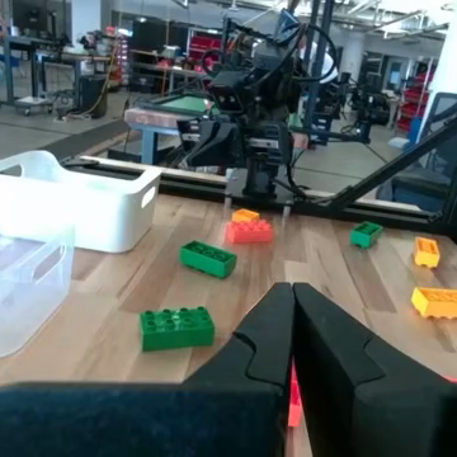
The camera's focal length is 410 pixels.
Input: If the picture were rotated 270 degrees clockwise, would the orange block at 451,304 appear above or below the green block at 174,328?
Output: Above
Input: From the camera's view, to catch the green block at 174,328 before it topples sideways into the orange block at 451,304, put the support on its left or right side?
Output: Right
